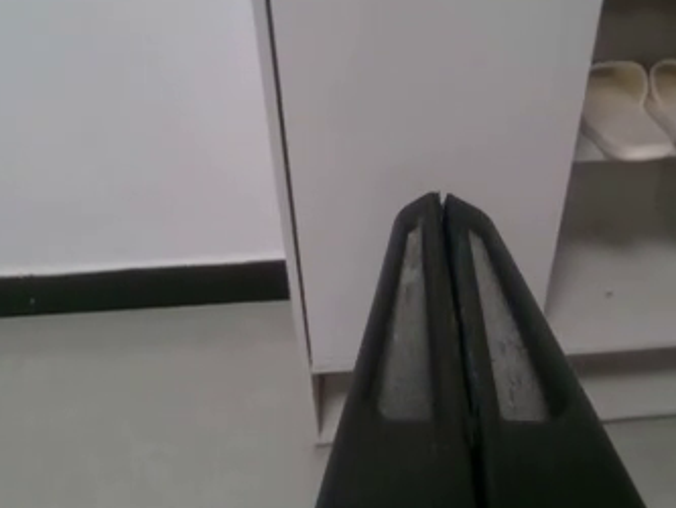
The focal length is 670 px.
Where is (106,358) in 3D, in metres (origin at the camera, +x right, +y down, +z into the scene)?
(-0.295, 0.134, 0.886)

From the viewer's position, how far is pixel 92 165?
2.671 ft

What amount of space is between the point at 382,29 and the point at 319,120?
0.081m

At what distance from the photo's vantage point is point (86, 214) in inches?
33.65

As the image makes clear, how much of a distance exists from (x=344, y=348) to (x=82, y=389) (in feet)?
1.279

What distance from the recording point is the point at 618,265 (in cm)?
77.5

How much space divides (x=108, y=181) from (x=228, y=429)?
329mm

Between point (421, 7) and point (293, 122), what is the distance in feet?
0.402

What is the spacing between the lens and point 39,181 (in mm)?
826

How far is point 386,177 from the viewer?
1.746ft

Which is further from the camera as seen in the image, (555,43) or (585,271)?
(585,271)

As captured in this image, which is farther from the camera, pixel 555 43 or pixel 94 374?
pixel 94 374

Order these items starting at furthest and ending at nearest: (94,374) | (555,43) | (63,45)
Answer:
(94,374)
(63,45)
(555,43)

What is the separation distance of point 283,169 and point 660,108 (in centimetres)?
38.7

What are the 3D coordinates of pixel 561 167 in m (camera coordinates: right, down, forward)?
(0.184, -0.071, 0.539)

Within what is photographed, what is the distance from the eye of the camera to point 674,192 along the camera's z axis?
80.9cm

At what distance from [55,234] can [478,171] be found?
0.578m

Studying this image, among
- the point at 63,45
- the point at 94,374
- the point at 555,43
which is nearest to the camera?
the point at 555,43

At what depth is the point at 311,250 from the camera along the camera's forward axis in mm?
572

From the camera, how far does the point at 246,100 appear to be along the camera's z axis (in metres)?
0.766

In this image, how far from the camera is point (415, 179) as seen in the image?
535 mm

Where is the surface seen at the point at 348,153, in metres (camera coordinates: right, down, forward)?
(0.009, -0.077, 0.515)

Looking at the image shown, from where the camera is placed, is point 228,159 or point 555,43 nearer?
point 555,43
